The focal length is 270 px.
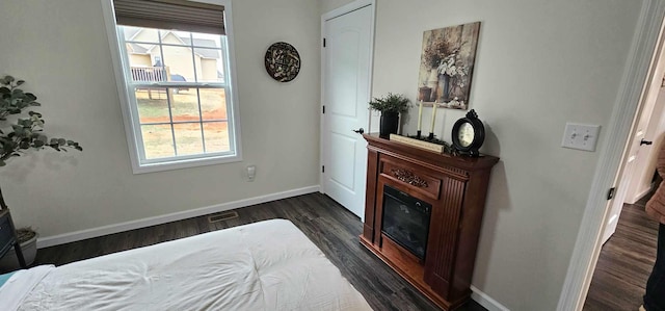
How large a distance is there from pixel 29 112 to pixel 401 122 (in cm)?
282

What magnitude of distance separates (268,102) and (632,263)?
3543 mm

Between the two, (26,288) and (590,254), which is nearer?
(26,288)

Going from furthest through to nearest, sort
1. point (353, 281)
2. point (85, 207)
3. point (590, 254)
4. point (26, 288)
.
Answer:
point (85, 207), point (353, 281), point (590, 254), point (26, 288)

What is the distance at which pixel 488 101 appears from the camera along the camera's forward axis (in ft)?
5.26

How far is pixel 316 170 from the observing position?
3564 mm

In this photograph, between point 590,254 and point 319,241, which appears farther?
point 319,241

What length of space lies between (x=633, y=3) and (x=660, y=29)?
142mm

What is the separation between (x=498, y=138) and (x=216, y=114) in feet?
8.28

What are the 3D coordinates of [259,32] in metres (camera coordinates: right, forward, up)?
(-0.76, 2.83, 1.27)

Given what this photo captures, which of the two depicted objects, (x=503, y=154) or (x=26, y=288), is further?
(x=503, y=154)

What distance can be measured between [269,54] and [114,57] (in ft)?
4.35

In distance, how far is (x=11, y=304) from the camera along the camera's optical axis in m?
0.95

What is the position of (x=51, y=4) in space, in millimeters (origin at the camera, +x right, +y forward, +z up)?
(-2091, 2041, 1121)

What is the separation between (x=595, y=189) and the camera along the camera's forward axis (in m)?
1.25

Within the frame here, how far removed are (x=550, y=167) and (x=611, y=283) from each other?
1.39 m

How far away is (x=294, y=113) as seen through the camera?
324 cm

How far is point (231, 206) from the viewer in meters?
3.10

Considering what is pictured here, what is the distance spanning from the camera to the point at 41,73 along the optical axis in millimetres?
2088

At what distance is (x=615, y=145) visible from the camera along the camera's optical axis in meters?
1.18

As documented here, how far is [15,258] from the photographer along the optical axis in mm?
2008

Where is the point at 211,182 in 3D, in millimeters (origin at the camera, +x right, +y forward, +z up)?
(-1301, 2947, -290)

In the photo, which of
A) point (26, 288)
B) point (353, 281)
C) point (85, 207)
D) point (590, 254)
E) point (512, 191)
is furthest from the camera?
point (85, 207)
